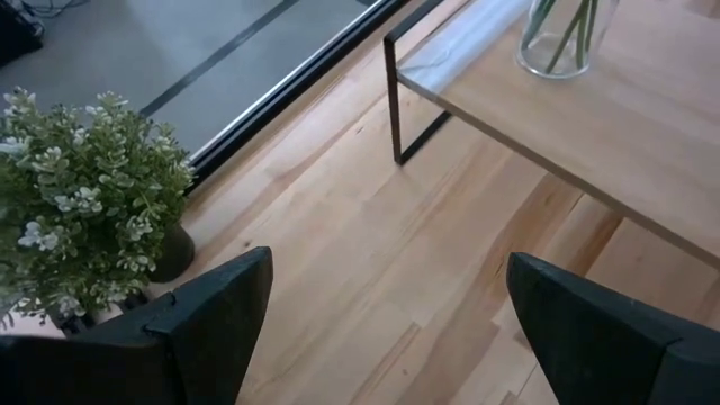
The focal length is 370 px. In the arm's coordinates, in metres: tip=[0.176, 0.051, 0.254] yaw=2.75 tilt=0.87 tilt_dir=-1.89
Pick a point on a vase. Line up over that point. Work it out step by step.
Vase: pixel (568, 23)
Where the gripper would land: (398, 366)
Offset right in the picture ≈ 0.130 m
Offset up in the picture ≈ 0.201 m
Picture right, in the arm's axes = (cos(yaw), sin(yaw)) = (cos(2.75), sin(2.75)) = (-0.924, 0.382)
Picture up, in the arm's axes = (-sin(yaw), cos(yaw)) = (-0.382, -0.924)
Move = offset right × picture right + offset up × picture up = 0.130 × (-0.924, 0.382) + 0.201 × (-0.382, -0.924) = (-0.197, -0.136) m
Target = tip + move = (0.176, 0.051) + (-0.197, -0.136) = (-0.021, -0.085) m
Length of the move = √((-0.197)² + (-0.136)²) = 0.239 m
Lined up to begin with (within 0.02 m)? 0.239 ≥ 0.02, so no
